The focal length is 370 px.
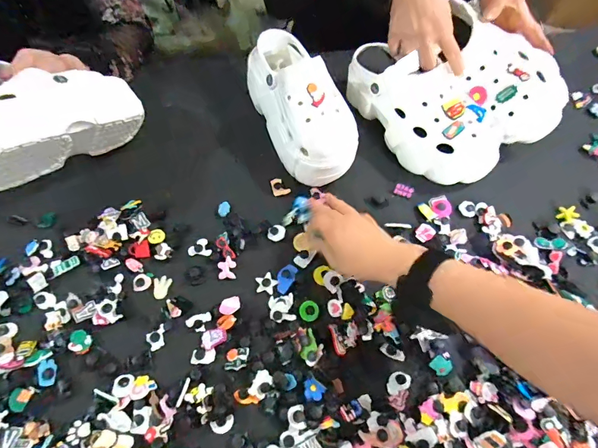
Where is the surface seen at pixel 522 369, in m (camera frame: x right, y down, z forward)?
(0.179, 0.116, 0.298)

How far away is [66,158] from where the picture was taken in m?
0.505

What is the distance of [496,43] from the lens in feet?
1.685

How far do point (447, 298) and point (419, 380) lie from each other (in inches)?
5.16

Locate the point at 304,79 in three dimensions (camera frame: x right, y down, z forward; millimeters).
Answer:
(7, -193, 495)

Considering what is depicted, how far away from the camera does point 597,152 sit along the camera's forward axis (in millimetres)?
553

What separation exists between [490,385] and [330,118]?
367mm

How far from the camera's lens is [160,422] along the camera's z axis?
39.1 cm

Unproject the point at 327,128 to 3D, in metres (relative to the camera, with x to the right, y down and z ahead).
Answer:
(0.037, -0.127, 0.493)

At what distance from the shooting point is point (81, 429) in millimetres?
389

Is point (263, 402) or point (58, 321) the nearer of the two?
point (263, 402)

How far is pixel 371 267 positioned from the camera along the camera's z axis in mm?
386

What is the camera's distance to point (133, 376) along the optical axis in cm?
41.5

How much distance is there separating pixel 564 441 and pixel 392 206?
0.316 meters

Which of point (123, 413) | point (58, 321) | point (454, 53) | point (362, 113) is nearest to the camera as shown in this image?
point (123, 413)

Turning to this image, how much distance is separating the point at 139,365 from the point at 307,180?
1.005 ft

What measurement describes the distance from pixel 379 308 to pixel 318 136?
0.233 metres

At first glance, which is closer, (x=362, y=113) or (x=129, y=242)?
(x=129, y=242)

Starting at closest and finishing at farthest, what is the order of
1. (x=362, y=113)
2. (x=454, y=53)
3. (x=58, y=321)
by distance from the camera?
(x=58, y=321), (x=454, y=53), (x=362, y=113)

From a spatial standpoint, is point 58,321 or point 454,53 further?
point 454,53

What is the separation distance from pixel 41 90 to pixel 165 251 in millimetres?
240

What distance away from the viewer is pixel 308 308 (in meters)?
0.446

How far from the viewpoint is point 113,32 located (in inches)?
25.73
